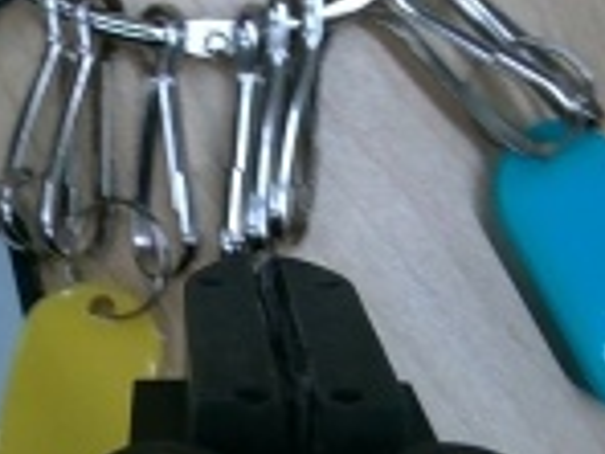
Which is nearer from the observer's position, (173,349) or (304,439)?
(304,439)

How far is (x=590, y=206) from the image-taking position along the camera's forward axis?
135 millimetres

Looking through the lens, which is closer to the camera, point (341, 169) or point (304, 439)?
point (304, 439)

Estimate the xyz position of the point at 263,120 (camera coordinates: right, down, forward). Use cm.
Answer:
(-0.6, -1.5, 13.0)

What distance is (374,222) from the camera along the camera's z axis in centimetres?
13.6

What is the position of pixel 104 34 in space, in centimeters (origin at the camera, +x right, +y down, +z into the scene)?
(-2.9, -2.7, 12.6)

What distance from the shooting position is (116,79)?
0.424ft

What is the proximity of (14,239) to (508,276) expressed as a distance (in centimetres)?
7.4

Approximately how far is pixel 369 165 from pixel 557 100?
2.8cm

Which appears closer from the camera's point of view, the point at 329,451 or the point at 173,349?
the point at 329,451

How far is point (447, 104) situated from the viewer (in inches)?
5.37

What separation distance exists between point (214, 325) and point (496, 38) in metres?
0.07

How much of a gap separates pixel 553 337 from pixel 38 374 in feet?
0.25

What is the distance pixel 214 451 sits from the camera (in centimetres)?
7.9

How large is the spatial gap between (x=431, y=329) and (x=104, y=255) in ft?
0.17

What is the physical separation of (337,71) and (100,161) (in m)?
0.04

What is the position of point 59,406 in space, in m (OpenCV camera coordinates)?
(-0.035, 0.026, 0.124)

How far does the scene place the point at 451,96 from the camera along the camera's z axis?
0.14 meters

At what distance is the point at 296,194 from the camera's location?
13.3 centimetres

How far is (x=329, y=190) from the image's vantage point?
0.13m

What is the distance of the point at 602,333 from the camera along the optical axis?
0.14 metres
